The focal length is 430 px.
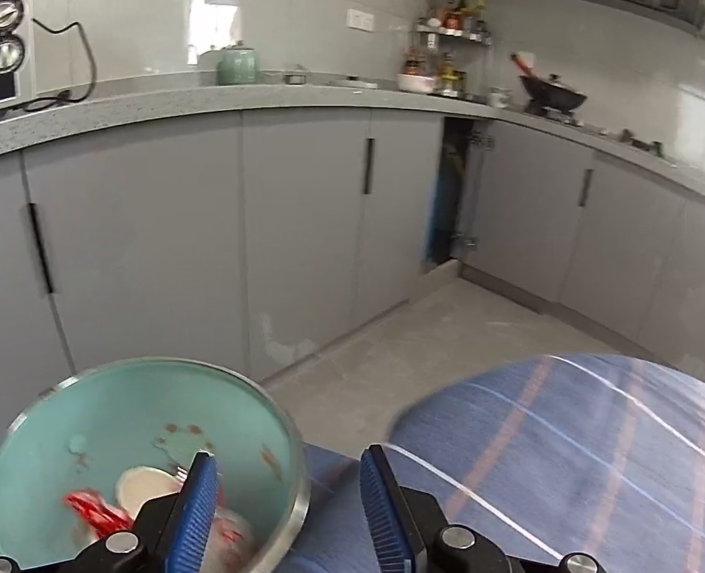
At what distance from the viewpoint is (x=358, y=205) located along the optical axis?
1.11 metres

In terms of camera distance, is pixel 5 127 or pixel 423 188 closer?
pixel 5 127

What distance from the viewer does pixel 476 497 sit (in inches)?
8.43

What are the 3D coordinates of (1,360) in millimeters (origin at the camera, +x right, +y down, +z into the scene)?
(-538, 95, 496)

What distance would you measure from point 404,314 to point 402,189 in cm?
51.6

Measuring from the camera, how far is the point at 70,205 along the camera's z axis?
0.53 metres

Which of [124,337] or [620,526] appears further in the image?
[124,337]

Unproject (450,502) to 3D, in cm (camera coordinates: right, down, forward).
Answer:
(5.7, 11.5, 21.0)

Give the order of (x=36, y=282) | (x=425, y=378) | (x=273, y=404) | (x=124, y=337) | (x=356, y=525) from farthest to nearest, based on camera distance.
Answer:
(x=425, y=378)
(x=124, y=337)
(x=36, y=282)
(x=273, y=404)
(x=356, y=525)

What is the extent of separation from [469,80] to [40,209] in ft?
7.20

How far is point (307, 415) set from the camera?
1085mm

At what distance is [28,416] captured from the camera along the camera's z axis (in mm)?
238

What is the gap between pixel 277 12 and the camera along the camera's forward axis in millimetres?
1317

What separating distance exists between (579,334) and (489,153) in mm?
820

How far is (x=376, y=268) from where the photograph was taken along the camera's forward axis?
1311 mm

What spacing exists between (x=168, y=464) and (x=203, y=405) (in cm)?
9.0

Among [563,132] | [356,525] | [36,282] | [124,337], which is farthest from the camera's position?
[563,132]

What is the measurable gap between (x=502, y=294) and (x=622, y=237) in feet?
2.01

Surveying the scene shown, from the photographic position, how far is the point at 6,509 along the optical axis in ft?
0.60

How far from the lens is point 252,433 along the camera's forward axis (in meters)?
0.31

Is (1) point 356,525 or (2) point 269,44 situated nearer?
(1) point 356,525

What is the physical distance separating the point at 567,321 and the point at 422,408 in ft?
5.37

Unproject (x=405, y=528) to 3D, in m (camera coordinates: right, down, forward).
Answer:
(0.012, 0.048, 0.077)
